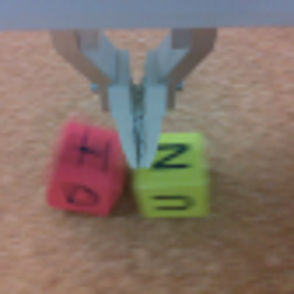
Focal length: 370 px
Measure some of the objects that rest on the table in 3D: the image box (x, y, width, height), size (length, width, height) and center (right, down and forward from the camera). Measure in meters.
- red letter cube: [49, 122, 77, 95], [0.046, 0.032, 0.043], [-0.030, 0.014, 0.207] m

